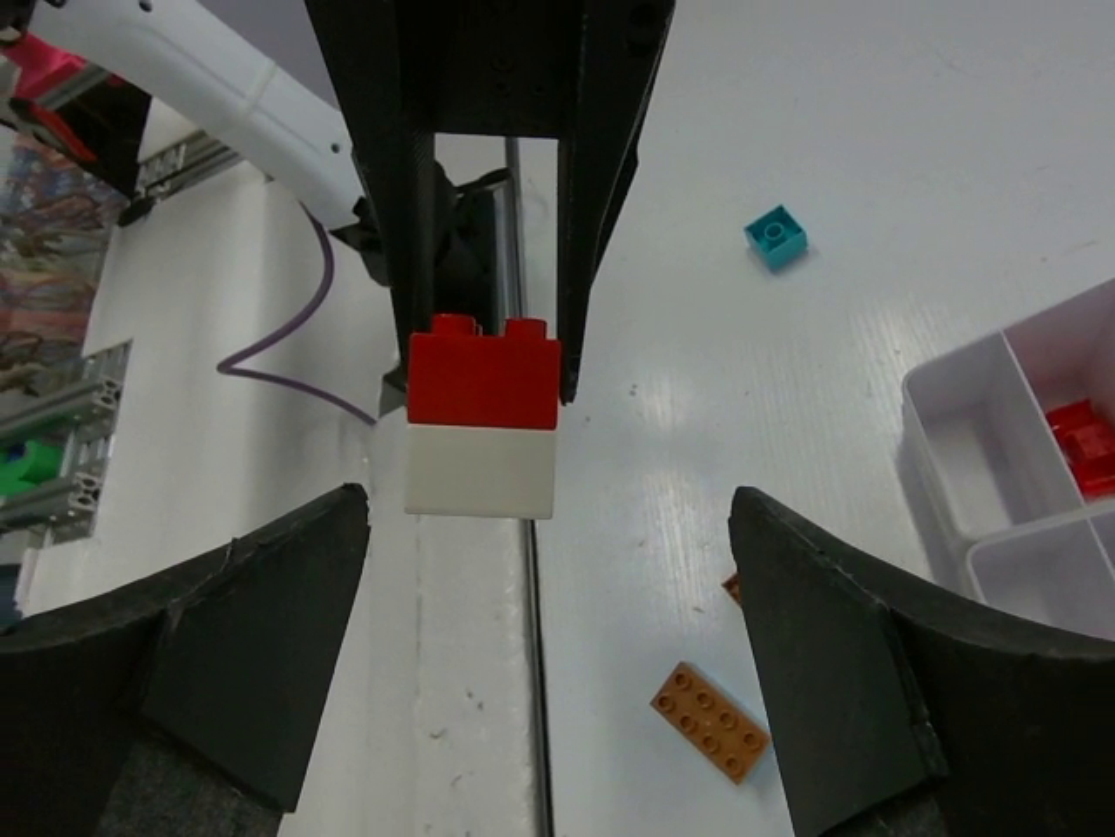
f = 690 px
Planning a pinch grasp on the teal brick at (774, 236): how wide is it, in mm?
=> 39 mm
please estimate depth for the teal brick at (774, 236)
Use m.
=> 0.494 m
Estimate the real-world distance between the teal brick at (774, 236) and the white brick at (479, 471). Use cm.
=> 41.2 cm
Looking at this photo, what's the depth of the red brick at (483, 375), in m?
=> 0.145 m
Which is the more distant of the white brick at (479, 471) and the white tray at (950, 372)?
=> The white tray
